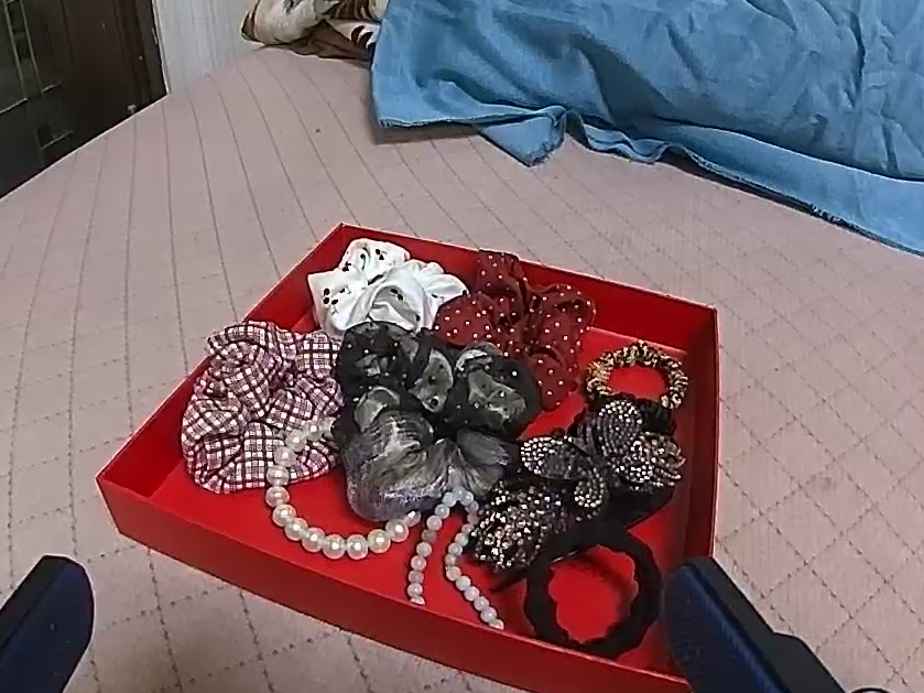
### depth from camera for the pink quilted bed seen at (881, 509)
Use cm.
27.6 cm.

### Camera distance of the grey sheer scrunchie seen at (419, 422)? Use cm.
27.4 cm.

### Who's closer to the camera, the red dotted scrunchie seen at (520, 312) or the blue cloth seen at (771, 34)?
The red dotted scrunchie.

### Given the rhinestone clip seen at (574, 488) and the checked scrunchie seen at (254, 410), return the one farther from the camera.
The checked scrunchie.

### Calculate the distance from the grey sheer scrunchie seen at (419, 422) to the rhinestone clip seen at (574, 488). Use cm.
6.9 cm.

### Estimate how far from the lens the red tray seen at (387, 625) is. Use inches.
9.0 in.

